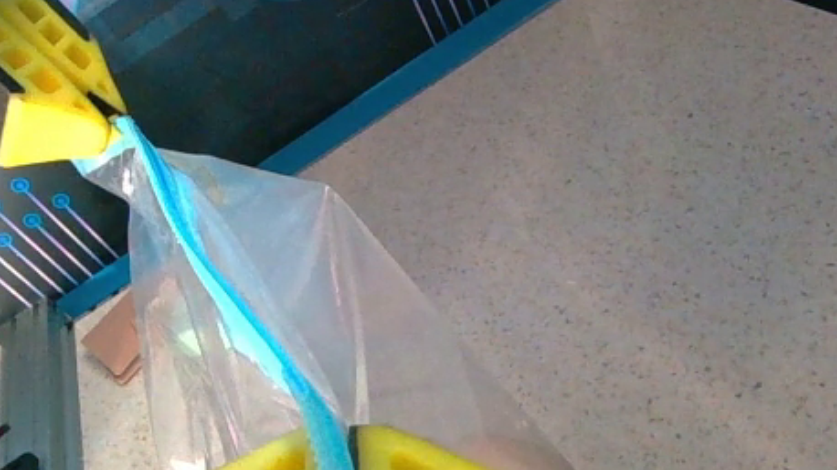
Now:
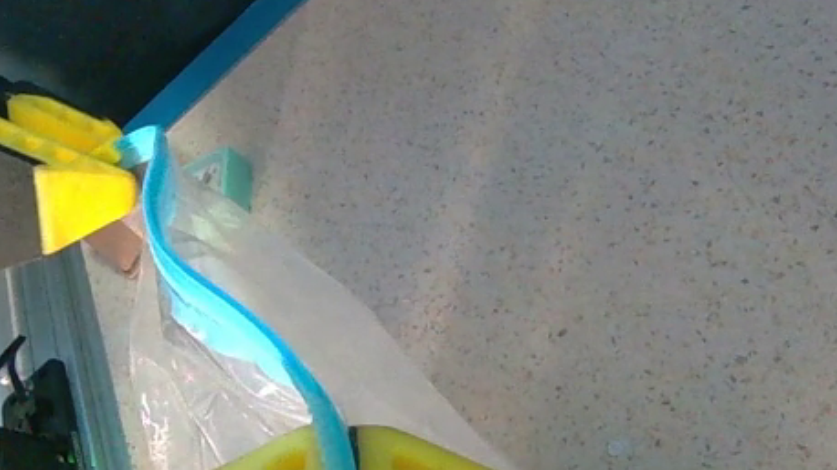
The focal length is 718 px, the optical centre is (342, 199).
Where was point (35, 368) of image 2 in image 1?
[9, 460]
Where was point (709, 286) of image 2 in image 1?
[648, 438]
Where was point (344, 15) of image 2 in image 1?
[352, 175]
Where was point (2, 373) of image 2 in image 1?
out of view
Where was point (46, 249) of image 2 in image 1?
moved
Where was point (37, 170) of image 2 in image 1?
moved
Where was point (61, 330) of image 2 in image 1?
[41, 427]
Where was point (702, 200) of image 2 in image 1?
[646, 363]
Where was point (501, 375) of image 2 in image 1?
out of view
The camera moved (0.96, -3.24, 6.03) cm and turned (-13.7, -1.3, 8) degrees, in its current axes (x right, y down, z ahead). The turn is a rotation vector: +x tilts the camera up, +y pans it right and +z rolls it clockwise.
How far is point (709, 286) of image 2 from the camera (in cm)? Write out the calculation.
Same point in image 1: (648, 438)
Lens distortion: small
Corrected for the turn = (648, 438) rotated by (13.7, 1.3, -8) degrees = (672, 216)
Parallax in y = 216 − 286 = -70 px
Pixels from centre = 216 − 199 = 17 px
Depth = (focal length × move down − pixels from centre × move ahead) / parallax = (718 × (-3.24) − 17 × 6.03) / (-70) = (-2326.32 − 102.51) / (-70) = -2428.83 / (-70) = 34.7 cm
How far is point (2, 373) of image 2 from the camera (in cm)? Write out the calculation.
Same point in image 1: out of view, so can't triangulate
Depth by eye ≈ 63.7 cm
